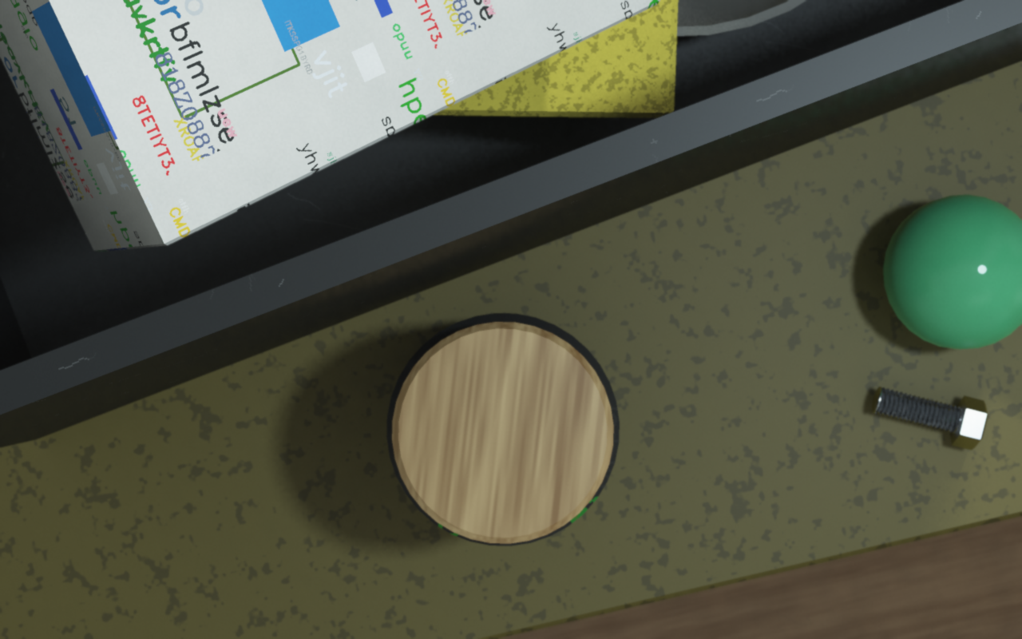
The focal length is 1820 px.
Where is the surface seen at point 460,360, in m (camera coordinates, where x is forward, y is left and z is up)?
(0.537, 0.015, -0.012)

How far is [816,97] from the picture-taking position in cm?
42.8

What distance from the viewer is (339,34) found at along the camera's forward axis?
0.46 metres

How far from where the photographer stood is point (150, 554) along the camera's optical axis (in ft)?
2.12

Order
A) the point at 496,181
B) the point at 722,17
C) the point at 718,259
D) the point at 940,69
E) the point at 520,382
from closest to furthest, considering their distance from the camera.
1. the point at 496,181
2. the point at 940,69
3. the point at 520,382
4. the point at 722,17
5. the point at 718,259

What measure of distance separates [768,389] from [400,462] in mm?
167

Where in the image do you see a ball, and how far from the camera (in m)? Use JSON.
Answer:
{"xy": [957, 271], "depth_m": 0.596}

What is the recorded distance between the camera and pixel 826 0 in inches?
25.40

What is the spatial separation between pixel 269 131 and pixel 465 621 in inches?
9.94

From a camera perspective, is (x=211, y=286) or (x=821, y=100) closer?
(x=821, y=100)

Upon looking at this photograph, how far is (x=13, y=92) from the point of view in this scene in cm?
64.5

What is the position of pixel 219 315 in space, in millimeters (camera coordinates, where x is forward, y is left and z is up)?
(427, 68, 1)

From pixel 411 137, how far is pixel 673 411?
13.4cm

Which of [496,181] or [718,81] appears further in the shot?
[718,81]

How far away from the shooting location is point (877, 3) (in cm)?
64.5

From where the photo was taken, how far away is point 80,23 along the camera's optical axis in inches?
16.87

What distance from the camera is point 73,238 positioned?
645 mm

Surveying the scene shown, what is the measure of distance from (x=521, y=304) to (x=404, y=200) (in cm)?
5.6
